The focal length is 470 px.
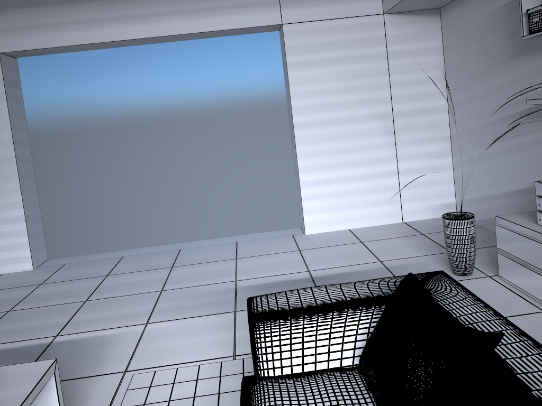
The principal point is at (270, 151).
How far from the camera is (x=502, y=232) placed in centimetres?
310

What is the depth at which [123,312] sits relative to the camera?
3.41m

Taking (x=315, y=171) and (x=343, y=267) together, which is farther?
(x=315, y=171)

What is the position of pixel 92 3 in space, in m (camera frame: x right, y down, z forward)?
(-1.78, -1.47, 4.66)

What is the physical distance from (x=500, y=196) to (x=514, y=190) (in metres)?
0.24

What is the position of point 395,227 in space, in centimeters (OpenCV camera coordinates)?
(130, 80, 486)

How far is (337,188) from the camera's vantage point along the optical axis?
4.96 metres

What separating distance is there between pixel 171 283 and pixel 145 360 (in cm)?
125

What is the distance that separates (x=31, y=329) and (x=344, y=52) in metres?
3.71

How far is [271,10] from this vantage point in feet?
15.7

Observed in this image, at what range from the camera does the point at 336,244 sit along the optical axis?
4.50 meters

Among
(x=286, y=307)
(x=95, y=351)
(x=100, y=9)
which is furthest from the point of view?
(x=100, y=9)

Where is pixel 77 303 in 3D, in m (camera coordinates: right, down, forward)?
(-1.53, 1.21, 3.70)

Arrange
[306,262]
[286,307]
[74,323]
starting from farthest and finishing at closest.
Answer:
[306,262] → [74,323] → [286,307]

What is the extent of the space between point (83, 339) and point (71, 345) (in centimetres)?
9

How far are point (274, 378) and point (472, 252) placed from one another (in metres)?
2.07

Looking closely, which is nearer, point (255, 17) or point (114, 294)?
point (114, 294)

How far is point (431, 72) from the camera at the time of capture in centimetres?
494

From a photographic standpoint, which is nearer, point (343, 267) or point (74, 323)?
point (74, 323)

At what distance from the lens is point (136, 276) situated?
4.22 meters

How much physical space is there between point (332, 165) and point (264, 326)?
3239mm

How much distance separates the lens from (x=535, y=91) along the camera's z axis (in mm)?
3487

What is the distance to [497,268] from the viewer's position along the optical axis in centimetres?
345
